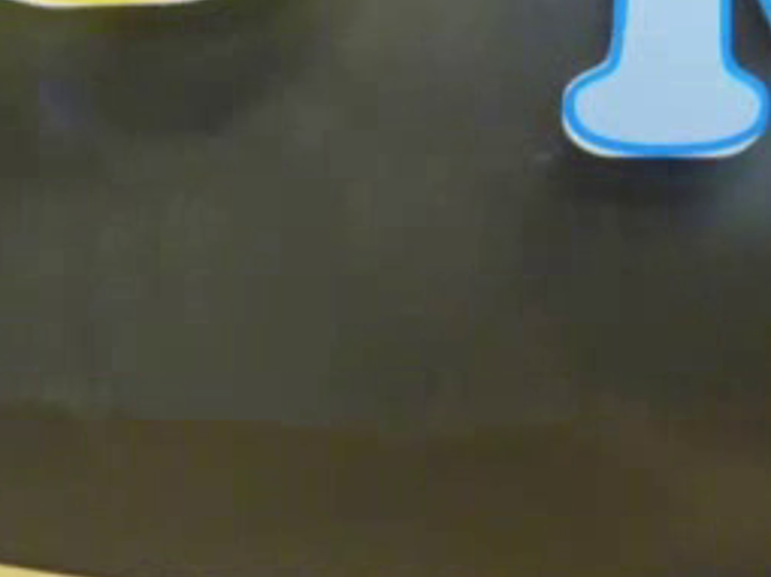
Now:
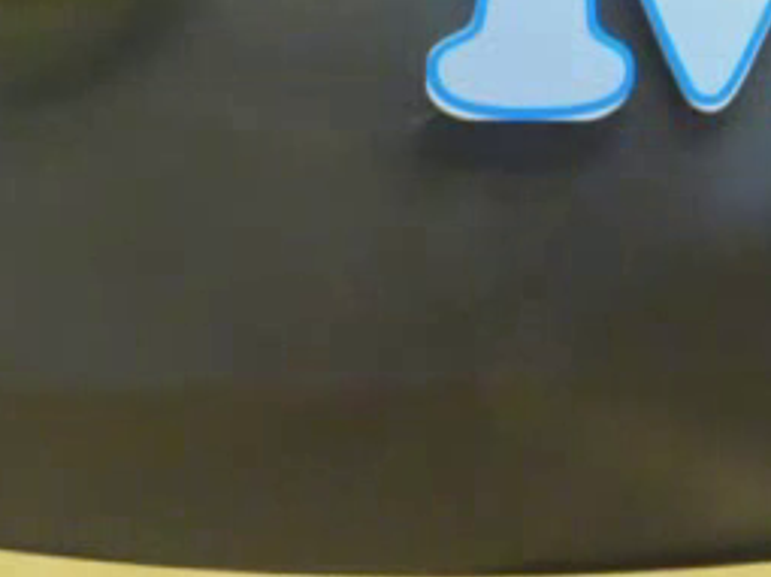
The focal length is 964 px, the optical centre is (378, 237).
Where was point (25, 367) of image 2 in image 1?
[151, 399]
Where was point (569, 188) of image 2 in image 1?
[704, 224]
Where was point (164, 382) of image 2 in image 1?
[294, 416]
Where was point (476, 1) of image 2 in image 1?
[613, 35]
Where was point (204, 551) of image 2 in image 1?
out of view
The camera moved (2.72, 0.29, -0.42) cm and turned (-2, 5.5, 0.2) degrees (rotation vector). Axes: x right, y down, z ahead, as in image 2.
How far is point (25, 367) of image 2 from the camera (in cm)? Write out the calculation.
Match in image 1: (151, 399)
Lens distortion: too large to triangulate
Depth ≈ 61.5 cm
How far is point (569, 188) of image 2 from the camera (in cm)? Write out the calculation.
Match in image 1: (704, 224)
Lens distortion: too large to triangulate
Depth ≈ 57.5 cm
